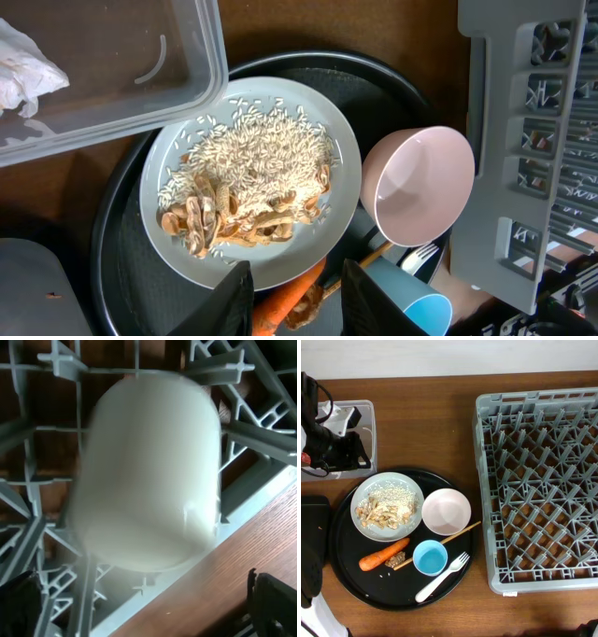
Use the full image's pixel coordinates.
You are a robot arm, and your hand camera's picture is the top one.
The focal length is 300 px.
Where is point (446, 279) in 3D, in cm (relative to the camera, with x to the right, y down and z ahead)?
(20.8, 15.7, 42.4)

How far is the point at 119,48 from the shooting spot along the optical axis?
0.663ft

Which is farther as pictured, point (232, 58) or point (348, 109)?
point (348, 109)

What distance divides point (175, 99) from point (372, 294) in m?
0.12

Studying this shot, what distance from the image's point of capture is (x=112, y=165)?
0.733ft

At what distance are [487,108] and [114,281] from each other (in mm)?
372

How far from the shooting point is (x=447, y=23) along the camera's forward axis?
301 mm

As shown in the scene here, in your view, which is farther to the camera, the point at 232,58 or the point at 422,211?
the point at 422,211

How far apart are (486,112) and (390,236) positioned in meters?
0.16

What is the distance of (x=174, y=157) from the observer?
0.23m

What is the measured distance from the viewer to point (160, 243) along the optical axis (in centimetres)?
23.5

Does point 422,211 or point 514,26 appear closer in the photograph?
point 514,26

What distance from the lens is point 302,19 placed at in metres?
0.25

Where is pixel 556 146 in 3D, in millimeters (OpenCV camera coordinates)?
(224, -19, 261)

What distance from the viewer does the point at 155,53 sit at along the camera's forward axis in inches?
8.30

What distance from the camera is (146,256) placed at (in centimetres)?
24.7

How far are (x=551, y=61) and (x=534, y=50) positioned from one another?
1.7cm

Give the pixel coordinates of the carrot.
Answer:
[294, 298]
